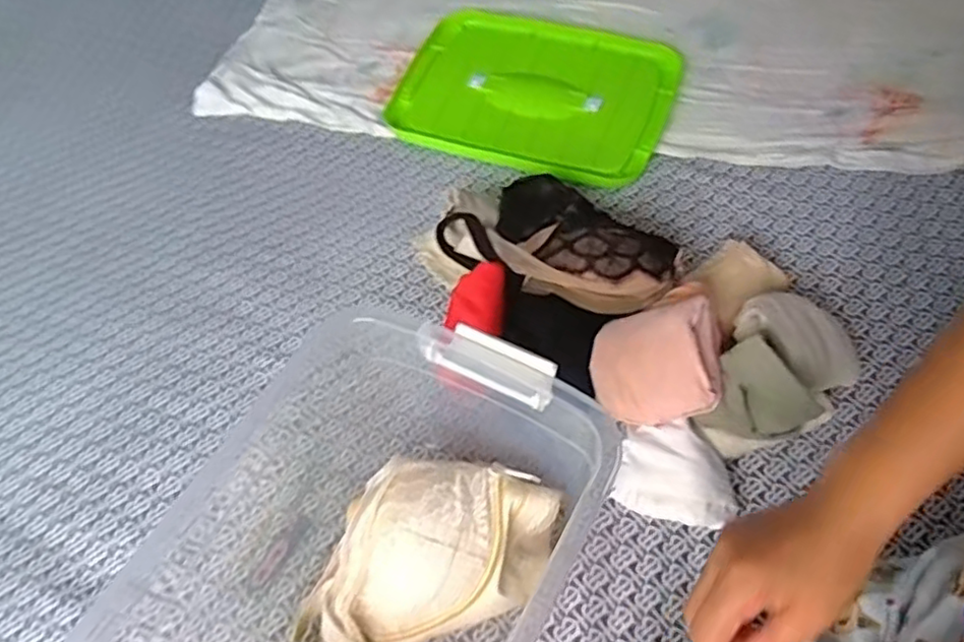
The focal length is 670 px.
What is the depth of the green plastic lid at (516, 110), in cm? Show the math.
Opposite edges: (406, 67), (667, 124)
Physical span ≈ 33.8 cm
Apparent span = sqrt((667 - 406)^2 + (124 - 67)^2) = 267 px
Distance = focal length * physical span / apparent span = 670 * 33.8 / 267 = 84.8 cm
